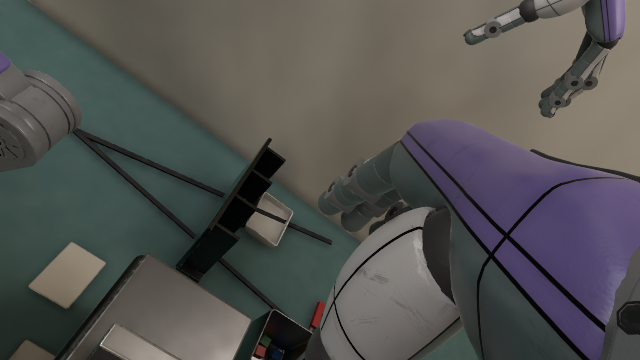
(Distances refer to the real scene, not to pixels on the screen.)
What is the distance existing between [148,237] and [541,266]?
946 millimetres

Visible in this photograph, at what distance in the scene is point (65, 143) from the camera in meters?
0.905

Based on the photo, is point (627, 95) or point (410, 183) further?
point (627, 95)

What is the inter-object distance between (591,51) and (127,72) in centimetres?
107.5

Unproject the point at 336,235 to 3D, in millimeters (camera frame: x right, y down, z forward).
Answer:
(50, 169, 1221)

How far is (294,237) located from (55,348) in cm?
59.2

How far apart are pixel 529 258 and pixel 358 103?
904mm

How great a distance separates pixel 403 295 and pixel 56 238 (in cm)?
89.9

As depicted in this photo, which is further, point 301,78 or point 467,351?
point 467,351

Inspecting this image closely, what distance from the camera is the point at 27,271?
0.745m

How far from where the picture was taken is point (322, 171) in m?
1.119

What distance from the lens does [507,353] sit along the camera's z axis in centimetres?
6.3

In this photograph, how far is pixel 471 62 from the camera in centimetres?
80.5

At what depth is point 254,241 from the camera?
1049 mm

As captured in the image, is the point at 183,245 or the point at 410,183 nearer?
the point at 410,183

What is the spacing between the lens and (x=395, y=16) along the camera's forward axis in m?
0.792

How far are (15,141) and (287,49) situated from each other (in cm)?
60.3

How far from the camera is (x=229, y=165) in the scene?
1.131 m

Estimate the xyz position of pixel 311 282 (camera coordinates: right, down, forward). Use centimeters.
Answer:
(-2.3, 27.6, 108.3)

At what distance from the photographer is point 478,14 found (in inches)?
29.34

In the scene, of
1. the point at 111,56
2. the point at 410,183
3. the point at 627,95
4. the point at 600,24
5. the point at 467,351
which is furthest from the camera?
the point at 467,351

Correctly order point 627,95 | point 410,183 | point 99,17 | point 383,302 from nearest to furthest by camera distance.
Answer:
point 383,302 < point 410,183 < point 627,95 < point 99,17

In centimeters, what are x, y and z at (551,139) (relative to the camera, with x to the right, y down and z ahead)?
(49.5, -8.7, 86.0)
